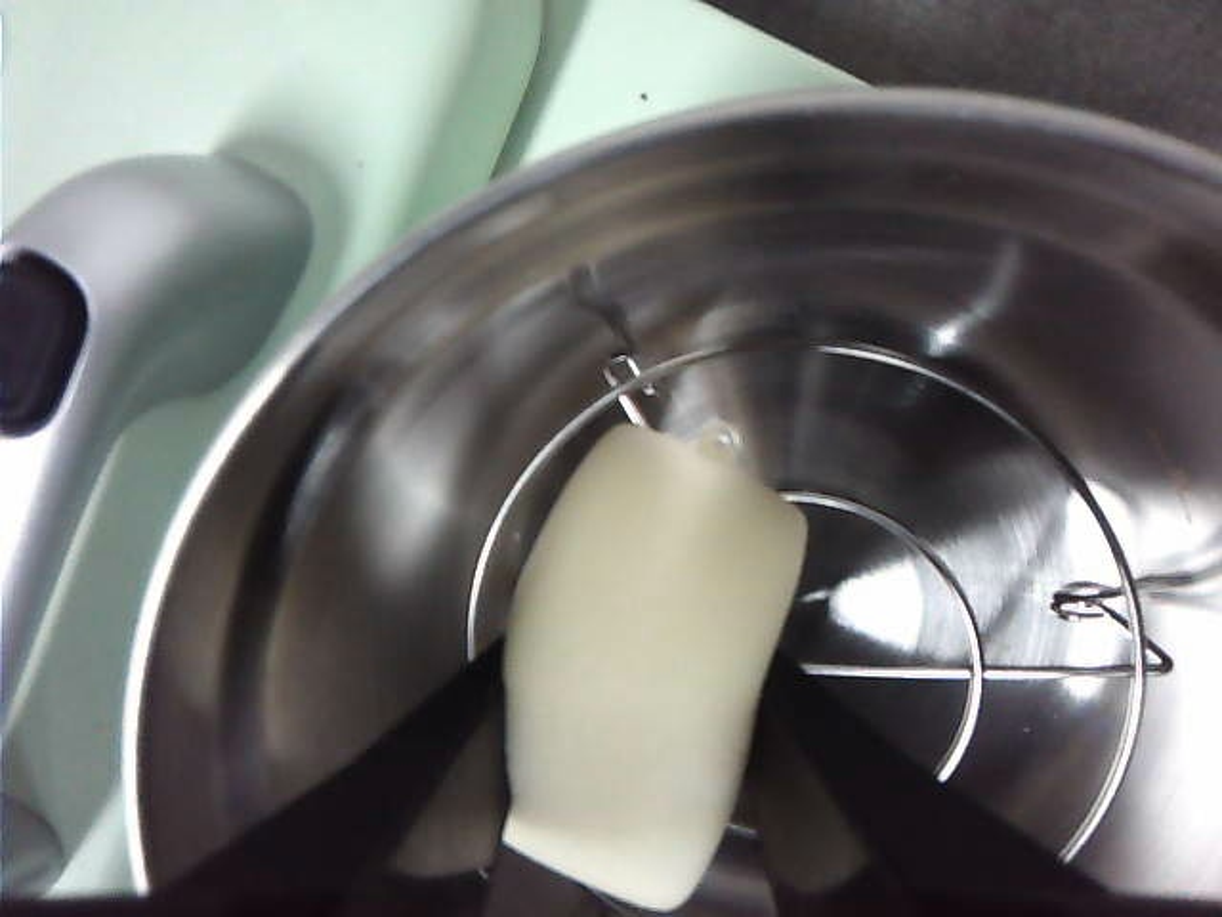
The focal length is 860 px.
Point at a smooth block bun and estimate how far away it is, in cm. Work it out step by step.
Position in the image: (650, 660)
Edge pixels: (509, 625), (758, 698)
Size in pixels = sqrt((758 - 509)**2 + (698 - 625)**2) = 259 px
Real size ~ 3.0 cm
Depth = focal length * real size / size in pixels = 860 * 3.0 / 259 = 10.0 cm
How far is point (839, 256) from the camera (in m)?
0.121
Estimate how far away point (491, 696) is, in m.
0.102
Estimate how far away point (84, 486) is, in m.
0.119
